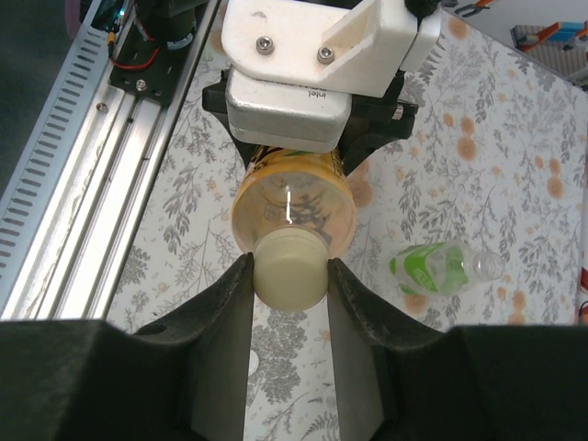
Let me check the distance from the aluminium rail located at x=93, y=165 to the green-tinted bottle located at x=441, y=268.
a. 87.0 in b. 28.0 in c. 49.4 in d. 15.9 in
d.
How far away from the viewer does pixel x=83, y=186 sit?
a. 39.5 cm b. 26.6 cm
a.
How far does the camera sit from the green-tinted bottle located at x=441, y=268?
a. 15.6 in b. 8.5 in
a.
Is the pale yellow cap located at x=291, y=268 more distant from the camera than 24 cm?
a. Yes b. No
b.
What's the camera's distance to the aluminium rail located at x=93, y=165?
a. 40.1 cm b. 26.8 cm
a.
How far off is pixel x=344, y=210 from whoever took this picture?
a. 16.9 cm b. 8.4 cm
a.
